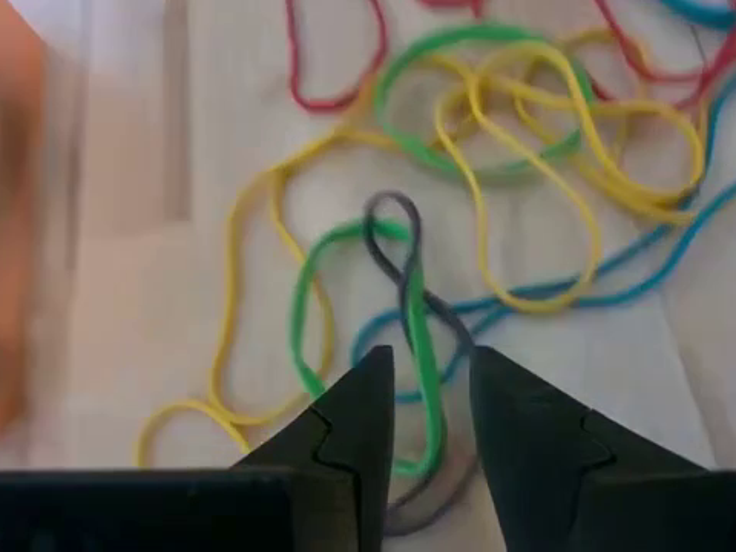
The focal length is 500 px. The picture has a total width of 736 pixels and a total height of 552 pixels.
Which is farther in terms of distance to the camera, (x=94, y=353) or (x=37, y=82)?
(x=37, y=82)

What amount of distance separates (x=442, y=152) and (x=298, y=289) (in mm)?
61

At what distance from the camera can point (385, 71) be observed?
16.3 centimetres

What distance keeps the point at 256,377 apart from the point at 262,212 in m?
0.052

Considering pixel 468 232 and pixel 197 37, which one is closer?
pixel 468 232

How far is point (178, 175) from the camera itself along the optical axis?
17.1 centimetres

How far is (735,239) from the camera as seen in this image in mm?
126

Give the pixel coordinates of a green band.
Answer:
(307, 316)

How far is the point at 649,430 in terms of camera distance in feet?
0.385

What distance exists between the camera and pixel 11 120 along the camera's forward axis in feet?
0.592

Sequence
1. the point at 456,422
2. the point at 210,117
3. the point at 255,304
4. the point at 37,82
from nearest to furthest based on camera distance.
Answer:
the point at 456,422 → the point at 255,304 → the point at 210,117 → the point at 37,82

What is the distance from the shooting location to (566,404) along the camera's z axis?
75mm

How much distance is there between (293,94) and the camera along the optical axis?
0.170 m

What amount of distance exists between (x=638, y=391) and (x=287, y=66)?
151 millimetres

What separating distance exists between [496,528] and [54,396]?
135 millimetres

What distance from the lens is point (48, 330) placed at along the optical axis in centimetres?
16.3

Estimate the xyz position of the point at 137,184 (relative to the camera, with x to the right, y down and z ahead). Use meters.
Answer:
(-0.079, -0.031, 0.174)

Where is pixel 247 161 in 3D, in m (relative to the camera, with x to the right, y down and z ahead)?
(-0.040, -0.038, 0.167)

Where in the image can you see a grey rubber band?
[400, 278]
